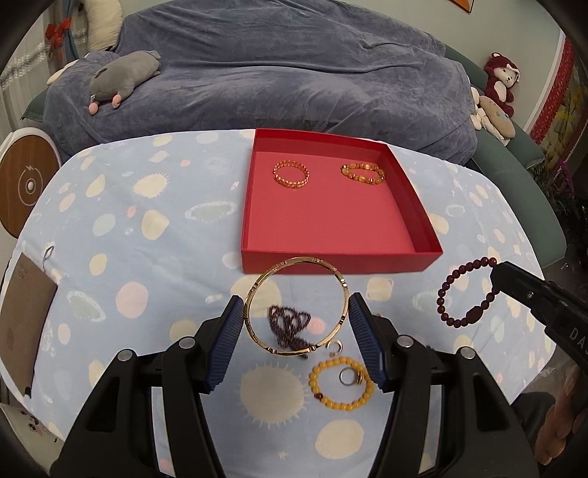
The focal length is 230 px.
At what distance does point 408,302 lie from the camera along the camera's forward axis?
0.253 metres

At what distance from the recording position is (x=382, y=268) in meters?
0.259

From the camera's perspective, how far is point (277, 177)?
0.336 meters

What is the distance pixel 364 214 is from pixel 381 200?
5.2 centimetres

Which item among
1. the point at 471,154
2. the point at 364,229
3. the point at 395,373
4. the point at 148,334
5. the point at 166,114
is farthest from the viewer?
the point at 471,154

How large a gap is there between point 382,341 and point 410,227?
283mm

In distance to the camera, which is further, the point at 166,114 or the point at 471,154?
the point at 471,154

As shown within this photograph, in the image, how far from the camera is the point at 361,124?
813 millimetres

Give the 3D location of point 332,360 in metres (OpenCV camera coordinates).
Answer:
(0.038, 0.124, 0.204)

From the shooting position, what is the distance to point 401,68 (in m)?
0.893

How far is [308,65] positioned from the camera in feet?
2.951

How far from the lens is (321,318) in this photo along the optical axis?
0.231m

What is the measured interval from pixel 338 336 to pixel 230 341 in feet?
0.538

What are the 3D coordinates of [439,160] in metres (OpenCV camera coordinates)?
(0.387, -0.211, 0.489)

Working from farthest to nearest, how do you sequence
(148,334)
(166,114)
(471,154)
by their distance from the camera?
(471,154)
(166,114)
(148,334)

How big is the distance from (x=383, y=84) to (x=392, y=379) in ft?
4.227

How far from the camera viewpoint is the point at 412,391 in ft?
0.161

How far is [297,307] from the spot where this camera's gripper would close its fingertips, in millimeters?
111

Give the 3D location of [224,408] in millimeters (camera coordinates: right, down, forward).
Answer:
(-67, 162, 164)

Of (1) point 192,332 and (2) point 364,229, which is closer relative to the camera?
(1) point 192,332

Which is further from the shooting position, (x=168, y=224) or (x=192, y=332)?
(x=168, y=224)

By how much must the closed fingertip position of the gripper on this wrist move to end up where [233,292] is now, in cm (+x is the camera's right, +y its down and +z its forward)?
(-6.5, 2.2, 10.3)

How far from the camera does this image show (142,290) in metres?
0.215

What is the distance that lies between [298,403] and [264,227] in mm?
211

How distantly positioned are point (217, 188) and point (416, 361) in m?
0.323

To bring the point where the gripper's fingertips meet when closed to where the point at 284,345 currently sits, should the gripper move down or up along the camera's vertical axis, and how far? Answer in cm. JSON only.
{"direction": "down", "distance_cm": 7.1}

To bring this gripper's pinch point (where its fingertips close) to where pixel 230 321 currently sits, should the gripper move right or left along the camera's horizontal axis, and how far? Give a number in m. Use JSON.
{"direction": "left", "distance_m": 0.027}
